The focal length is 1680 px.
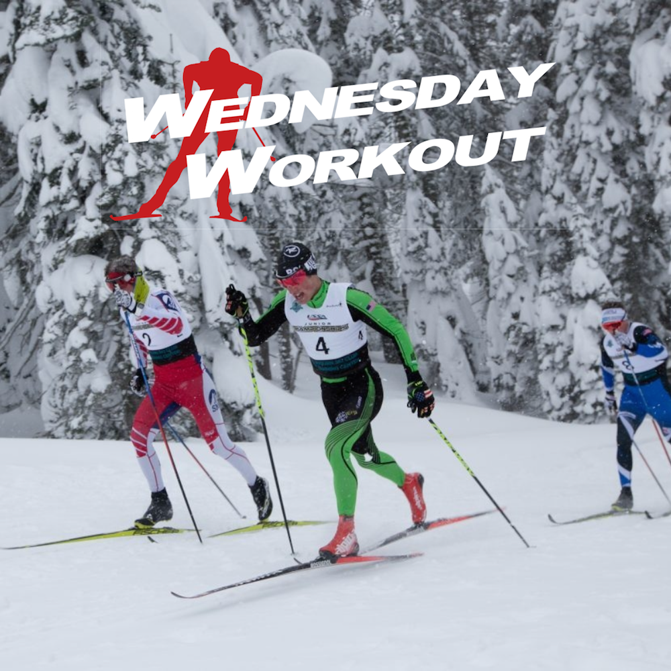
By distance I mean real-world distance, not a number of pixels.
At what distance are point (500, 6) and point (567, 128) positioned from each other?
11.6 meters

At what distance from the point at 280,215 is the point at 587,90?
815cm

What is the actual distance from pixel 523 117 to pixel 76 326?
24.2 metres

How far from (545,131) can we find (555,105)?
76.5 inches

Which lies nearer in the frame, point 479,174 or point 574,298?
point 574,298

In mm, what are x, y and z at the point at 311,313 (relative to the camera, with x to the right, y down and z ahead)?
(-169, -155, 11555)

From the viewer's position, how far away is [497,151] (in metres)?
48.8

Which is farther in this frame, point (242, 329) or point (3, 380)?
point (3, 380)

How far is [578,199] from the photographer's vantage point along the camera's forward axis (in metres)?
39.3

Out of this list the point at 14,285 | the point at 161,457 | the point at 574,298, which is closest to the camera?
the point at 161,457

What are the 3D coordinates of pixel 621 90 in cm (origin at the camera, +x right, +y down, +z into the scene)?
(654, -559, 3837)

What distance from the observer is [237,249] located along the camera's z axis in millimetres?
30453

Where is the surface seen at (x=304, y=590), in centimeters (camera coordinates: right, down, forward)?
(-18, 147, 966)

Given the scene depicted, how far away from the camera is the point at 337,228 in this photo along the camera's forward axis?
43.2 m

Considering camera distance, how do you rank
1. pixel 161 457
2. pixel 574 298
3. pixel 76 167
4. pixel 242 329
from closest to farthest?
pixel 242 329 < pixel 161 457 < pixel 76 167 < pixel 574 298

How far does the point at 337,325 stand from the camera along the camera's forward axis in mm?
11523

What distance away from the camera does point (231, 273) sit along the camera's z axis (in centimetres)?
2822

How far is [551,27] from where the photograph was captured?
4212cm

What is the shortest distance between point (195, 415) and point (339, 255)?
3023cm

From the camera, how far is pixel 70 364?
2427 centimetres

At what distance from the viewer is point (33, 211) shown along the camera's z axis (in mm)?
26547

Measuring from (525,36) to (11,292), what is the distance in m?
20.1

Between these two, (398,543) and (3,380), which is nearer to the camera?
(398,543)
